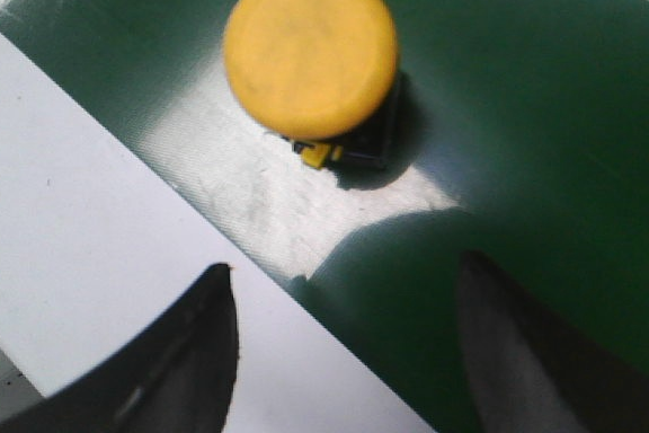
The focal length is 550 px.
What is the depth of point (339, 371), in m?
0.247
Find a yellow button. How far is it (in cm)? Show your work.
Position in the image: (310, 37)
Opposite edges: (223, 51), (397, 51)
Size in pixels = 397 - 223 = 174 px
True size ≈ 3.7 cm
Distance = focal length × true size / size in pixels = 550 × 3.7 / 174 = 11.7 cm
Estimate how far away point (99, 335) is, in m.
0.264
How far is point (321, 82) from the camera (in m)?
0.115
